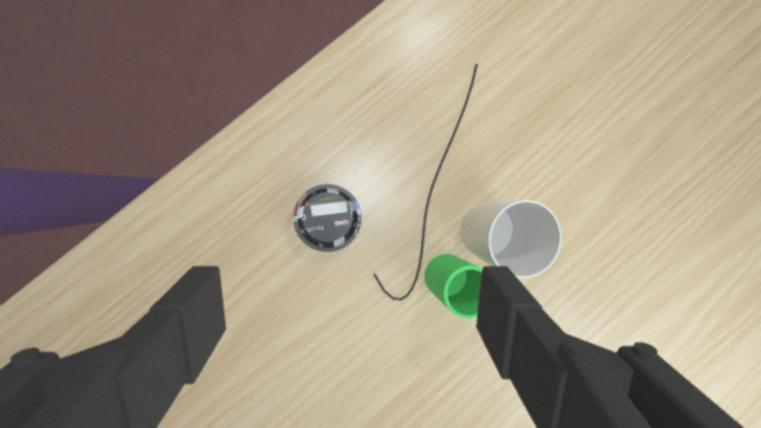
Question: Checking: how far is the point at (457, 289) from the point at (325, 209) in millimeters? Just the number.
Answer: 190

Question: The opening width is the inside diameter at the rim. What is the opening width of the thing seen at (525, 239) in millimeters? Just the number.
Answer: 77

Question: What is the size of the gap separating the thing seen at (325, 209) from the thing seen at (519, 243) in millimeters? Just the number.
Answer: 124

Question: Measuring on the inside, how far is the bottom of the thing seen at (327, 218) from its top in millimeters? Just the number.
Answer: 16

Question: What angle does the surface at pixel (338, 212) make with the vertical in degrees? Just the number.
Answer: 90

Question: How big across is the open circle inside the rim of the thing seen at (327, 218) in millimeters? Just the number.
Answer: 69

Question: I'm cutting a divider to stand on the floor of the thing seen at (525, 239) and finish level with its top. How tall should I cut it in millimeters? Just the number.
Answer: 90

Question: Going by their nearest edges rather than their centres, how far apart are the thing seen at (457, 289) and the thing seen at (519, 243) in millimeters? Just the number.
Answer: 10

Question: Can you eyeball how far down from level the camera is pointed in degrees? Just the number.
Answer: 80

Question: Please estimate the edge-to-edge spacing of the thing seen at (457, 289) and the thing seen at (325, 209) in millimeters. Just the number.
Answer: 98

